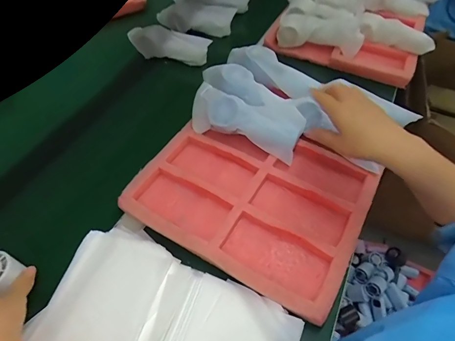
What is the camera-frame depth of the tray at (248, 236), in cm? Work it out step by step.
Opposite edges: (126, 185), (338, 292)
True span across the line of sight ≈ 37.2 cm
Span in the image = √((338 − 126)² + (292 − 185)²) = 237 px
Focal length ≈ 320 px
Distance from the camera = focal length × true span ÷ span in the image = 320 × 37.2 ÷ 237 = 50.2 cm
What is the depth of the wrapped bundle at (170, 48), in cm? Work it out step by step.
Opposite edges: (127, 36), (207, 49)
True span across the line of sight ≈ 18.4 cm
Span in the image = √((207 − 127)² + (49 − 36)²) = 81 px
Distance from the camera = focal length × true span ÷ span in the image = 320 × 18.4 ÷ 81 = 72.7 cm
